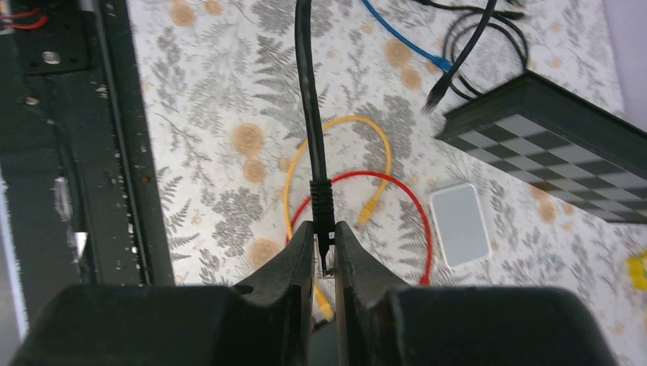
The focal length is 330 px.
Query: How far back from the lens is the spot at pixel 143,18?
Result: Approximately 40.1 cm
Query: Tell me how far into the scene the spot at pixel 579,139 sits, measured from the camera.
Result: Approximately 32.5 cm
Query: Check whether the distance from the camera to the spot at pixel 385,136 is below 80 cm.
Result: Yes
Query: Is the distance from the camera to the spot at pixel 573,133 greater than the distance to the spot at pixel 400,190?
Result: No
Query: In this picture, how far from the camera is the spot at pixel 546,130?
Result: Approximately 33.0 cm
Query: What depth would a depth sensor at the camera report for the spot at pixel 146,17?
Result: Approximately 40.1 cm
